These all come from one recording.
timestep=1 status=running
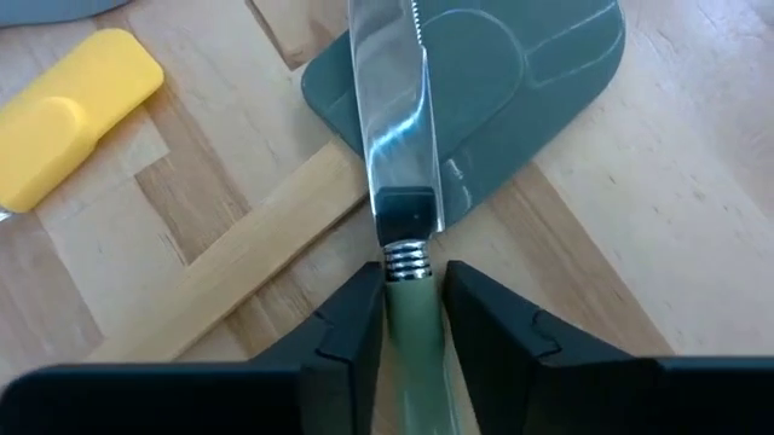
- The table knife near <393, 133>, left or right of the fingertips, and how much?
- 9 millimetres to the left
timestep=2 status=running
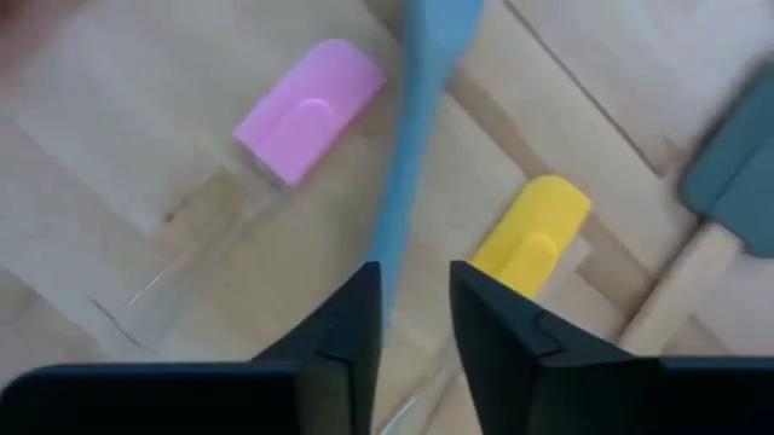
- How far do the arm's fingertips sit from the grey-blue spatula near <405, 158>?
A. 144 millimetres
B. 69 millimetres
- B.
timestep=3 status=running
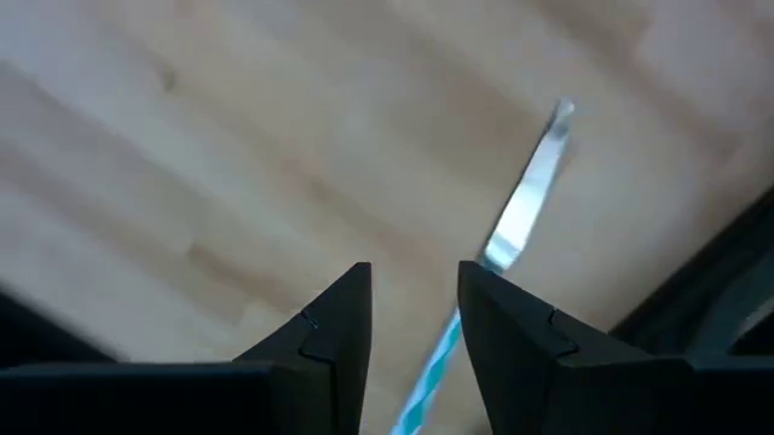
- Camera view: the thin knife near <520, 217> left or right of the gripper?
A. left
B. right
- B.
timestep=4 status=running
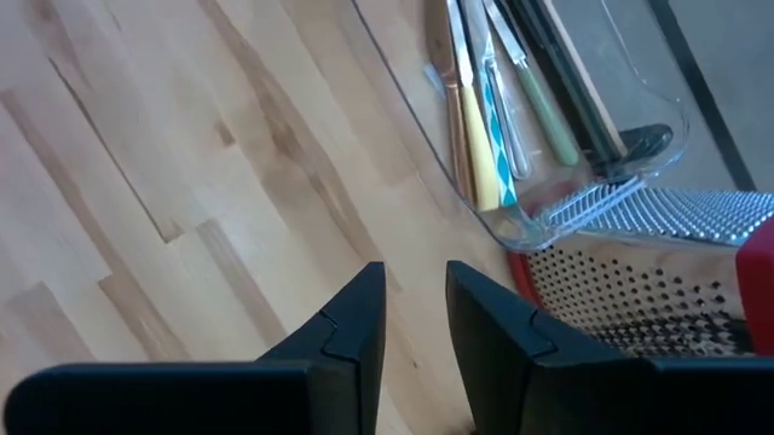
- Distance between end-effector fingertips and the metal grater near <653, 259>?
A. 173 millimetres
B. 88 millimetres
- A.
